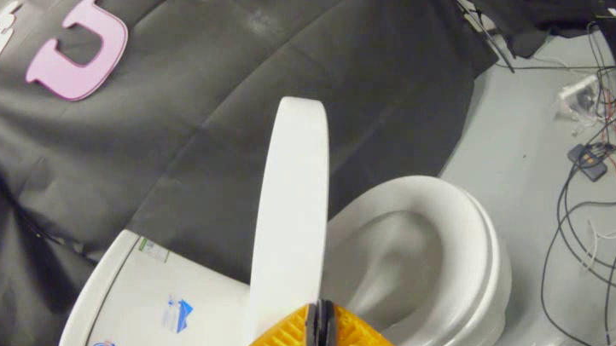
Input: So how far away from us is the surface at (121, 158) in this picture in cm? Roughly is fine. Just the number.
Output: 58
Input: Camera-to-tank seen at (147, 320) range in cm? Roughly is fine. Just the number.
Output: 30
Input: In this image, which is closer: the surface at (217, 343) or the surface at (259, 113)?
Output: surface at (217, 343)
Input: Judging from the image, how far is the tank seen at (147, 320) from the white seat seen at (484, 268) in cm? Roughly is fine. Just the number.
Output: 44
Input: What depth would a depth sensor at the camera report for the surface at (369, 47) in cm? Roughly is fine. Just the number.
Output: 68
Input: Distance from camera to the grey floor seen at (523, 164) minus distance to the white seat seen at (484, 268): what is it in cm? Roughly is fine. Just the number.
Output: 41
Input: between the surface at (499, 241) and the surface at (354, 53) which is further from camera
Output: surface at (354, 53)
